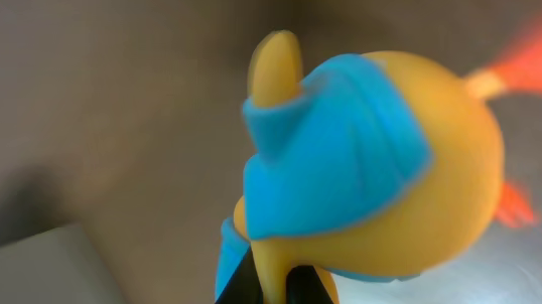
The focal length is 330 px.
Prompt: ok so the surface at x=27, y=150 and the surface at x=147, y=3, which one is further away from the camera in this shot
Response: The surface at x=27, y=150 is further.

Prompt: Can you see whether the surface at x=307, y=0 or the surface at x=189, y=202 is farther from the camera?
Response: The surface at x=189, y=202 lies farther out.

Prompt: Of the surface at x=12, y=3 and the surface at x=21, y=282, which sits deeper in the scene?
Response: The surface at x=12, y=3, it's more distant.

